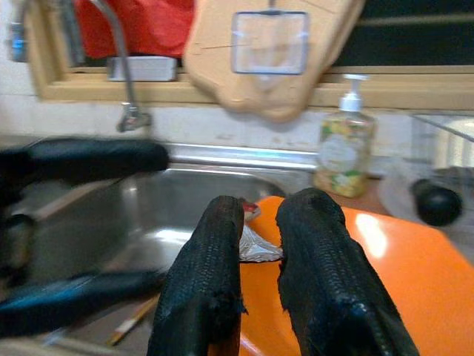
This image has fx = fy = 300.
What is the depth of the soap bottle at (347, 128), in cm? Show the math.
Real size: about 17.9 cm
Edges: (337, 193), (356, 75)
Size in the image = sqrt((356 - 337)^2 + (193 - 75)^2) = 120 px
Distance = focal length * real size / size in the image = 300 * 17.9 / 120 = 44.8 cm
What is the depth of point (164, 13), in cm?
61.9
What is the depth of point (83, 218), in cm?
50.9
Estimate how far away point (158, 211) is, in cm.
61.0
